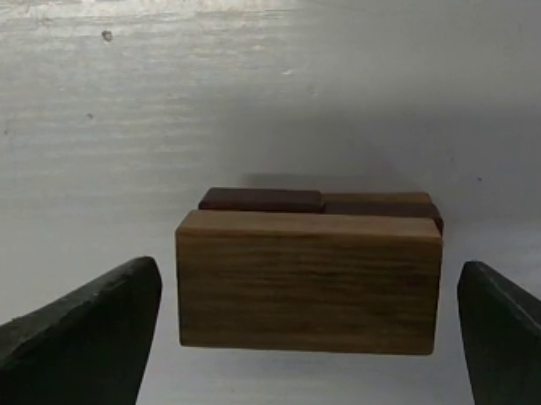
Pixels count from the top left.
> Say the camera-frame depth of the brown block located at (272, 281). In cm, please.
14.3 cm.
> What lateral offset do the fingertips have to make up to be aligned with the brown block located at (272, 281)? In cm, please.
Left by 0.7 cm.
